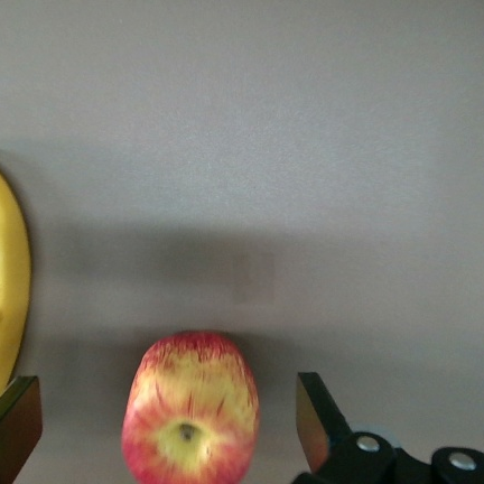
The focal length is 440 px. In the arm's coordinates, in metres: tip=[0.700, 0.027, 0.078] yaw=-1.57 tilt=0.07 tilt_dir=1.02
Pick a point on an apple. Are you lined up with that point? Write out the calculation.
Apple: at (189, 412)
Spot straight below the gripper: (185, 336)
Offset right in the image ≈ 0.004 m
Offset up in the image ≈ -0.026 m
Image right, in the arm's axes = (cos(yaw), sin(yaw)) = (cos(-1.57), sin(-1.57)) = (0.001, -1.000)
Image up, in the arm's axes = (-sin(yaw), cos(yaw)) = (1.000, 0.001)
Move = offset right × image right + offset up × image up = 0.004 × (0.001, -1.000) + (-0.026) × (1.000, 0.001) = (-0.026, -0.004) m
New position = tip + move = (0.700, 0.027) + (-0.026, -0.004) = (0.674, 0.023) m
Length of the move = √((-0.026)² + (-0.004)²) = 0.026 m
Lined up (within 0.02 m)? 0.026 ≥ 0.02, so no
